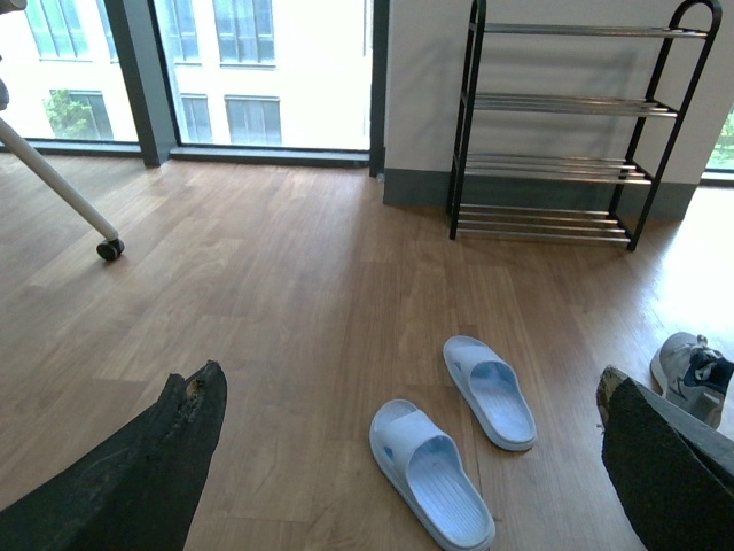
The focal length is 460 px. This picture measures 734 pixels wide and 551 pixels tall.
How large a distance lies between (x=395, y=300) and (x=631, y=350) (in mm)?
466

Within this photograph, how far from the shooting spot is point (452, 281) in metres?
1.050

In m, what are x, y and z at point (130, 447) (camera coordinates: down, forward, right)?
(0.026, 0.071, -0.037)

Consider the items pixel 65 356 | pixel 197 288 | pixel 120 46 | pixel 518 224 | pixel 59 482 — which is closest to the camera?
pixel 59 482

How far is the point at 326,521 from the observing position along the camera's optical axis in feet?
1.941

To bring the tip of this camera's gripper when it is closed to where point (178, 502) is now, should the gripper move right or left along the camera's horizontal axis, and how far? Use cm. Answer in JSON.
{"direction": "left", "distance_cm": 4.2}

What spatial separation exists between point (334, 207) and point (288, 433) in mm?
866

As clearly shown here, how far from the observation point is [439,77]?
1187 mm

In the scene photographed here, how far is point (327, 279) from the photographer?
1067 mm

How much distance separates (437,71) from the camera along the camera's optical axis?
1178 millimetres

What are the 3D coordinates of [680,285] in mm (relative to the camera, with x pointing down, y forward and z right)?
(8, 1037, 719)

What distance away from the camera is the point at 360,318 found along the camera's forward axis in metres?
0.940

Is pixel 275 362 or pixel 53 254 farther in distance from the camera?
pixel 53 254

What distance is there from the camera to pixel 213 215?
139.0cm

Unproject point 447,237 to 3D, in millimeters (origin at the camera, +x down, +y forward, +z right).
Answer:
(-121, 1244, 221)

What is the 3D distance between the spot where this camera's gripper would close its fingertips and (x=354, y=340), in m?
0.786

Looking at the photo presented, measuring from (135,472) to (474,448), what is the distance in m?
0.690

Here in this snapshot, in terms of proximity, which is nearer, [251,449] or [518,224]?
[251,449]

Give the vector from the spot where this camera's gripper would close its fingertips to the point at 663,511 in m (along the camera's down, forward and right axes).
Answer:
(0.019, -0.023, 0.043)

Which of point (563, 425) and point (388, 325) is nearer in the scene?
point (563, 425)

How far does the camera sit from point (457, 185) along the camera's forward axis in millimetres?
1189

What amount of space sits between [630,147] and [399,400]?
3.307 ft

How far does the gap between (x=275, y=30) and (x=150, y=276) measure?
1183 millimetres

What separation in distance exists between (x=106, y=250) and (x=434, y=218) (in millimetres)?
888

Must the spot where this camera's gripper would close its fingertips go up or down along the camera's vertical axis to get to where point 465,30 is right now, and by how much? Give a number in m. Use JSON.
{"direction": "up", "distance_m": 0.632}

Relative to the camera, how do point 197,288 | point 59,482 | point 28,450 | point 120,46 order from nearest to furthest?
point 59,482 → point 28,450 → point 197,288 → point 120,46

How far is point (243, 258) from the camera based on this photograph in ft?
3.802
